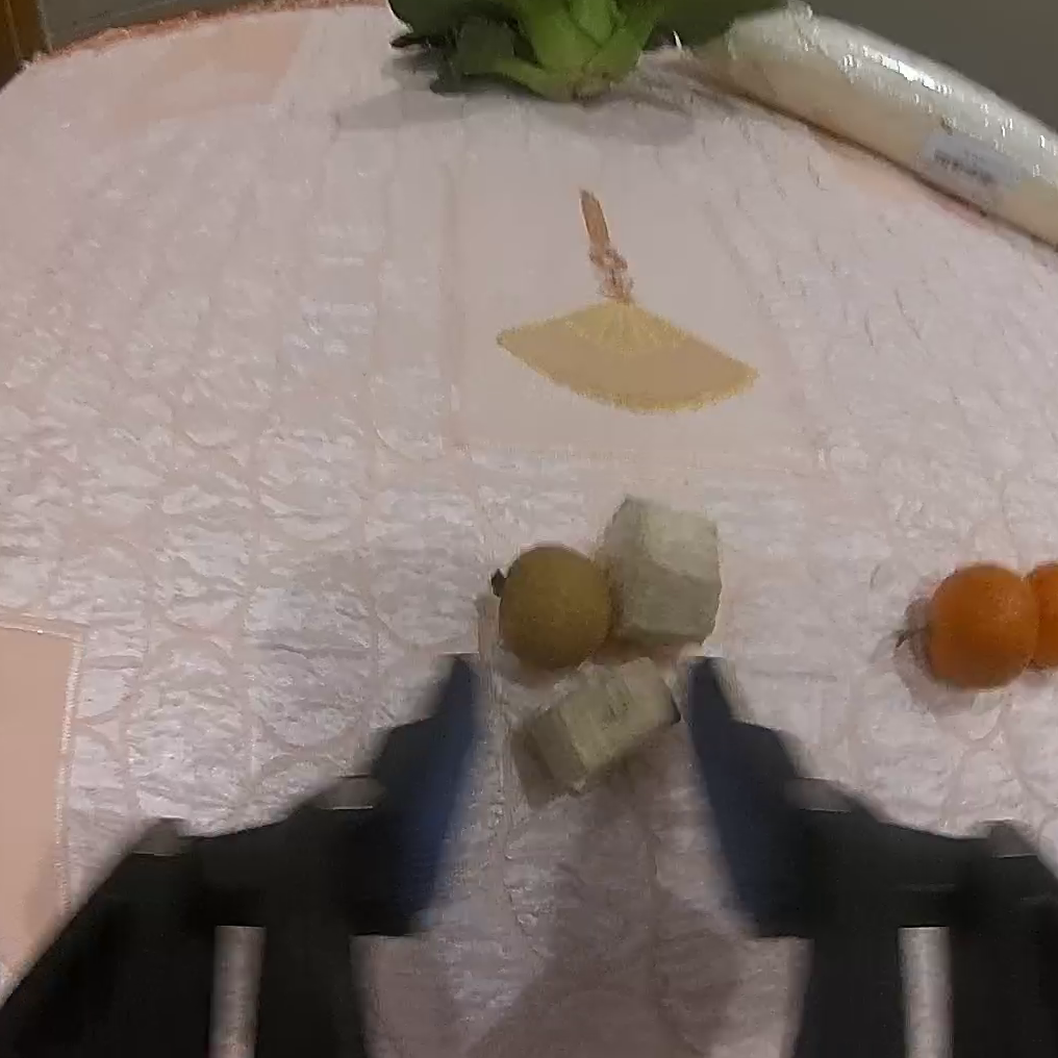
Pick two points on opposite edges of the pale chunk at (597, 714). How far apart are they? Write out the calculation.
Real size ≈ 1.6 cm
Edges: (575, 684), (628, 756)
Size in pixels = sqrt((628 - 575)^2 + (756 - 684)^2) = 89 px
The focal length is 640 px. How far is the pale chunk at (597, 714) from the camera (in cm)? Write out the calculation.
Distance from the camera = focal length * real size / size in pixels = 640 * 1.6 / 89 = 11.5 cm
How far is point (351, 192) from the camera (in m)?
0.200
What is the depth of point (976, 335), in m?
0.227
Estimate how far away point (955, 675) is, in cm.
14.1
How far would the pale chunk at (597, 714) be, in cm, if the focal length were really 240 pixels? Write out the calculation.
Distance from the camera = focal length * real size / size in pixels = 240 * 1.6 / 89 = 4.3 cm
